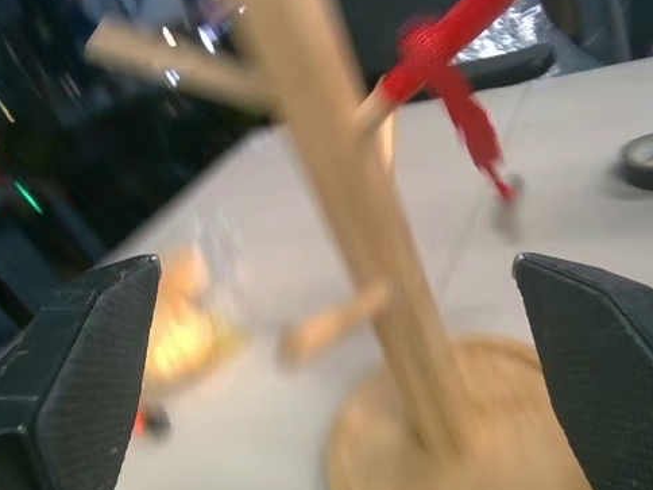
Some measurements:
### Depth estimate for point 306,35, please. Answer in inches. Number only.
5.7

### What's the depth of point 377,103 in this frame? Answer in inches. Number only.
6.3

### Of point 472,371 and point 53,436, which has the smaller depth?
point 53,436

### If you measured straight from point 306,35 to point 632,323 with a ruler, what would you get? Answer in inches. Number only.
4.3

### Estimate the distance from the camera to point 625,439. Answer in inches. Number only.
2.9

### Tell me the distance between the camera and point 632,323. Answer in inches. Number only.
2.9

